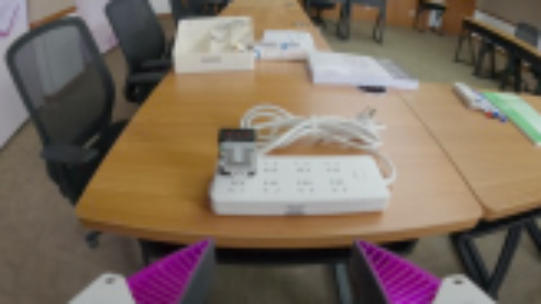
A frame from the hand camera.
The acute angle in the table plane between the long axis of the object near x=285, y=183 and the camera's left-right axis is 1°.
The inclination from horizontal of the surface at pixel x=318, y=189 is 1°.
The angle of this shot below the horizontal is 36°.
